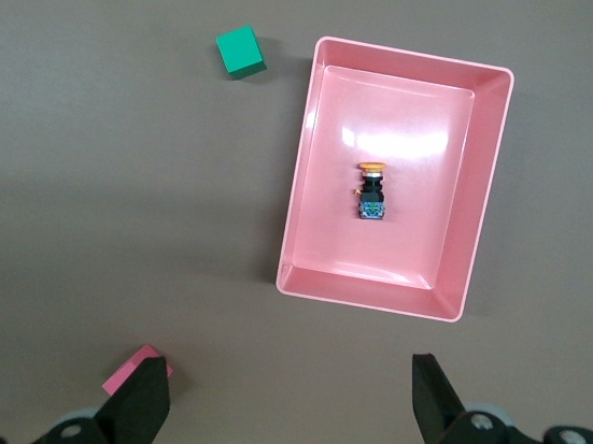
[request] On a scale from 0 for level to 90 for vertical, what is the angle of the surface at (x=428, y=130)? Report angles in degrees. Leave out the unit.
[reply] 1
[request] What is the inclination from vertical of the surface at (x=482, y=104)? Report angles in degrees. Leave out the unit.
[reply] 5
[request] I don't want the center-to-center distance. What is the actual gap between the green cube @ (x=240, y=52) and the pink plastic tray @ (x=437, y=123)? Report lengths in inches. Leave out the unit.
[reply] 2.5
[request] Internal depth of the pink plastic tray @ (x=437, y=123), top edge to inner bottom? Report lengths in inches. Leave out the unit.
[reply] 3.6
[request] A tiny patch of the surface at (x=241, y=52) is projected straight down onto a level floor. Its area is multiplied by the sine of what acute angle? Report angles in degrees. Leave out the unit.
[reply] 89
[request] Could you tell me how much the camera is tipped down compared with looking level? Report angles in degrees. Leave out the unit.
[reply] 80
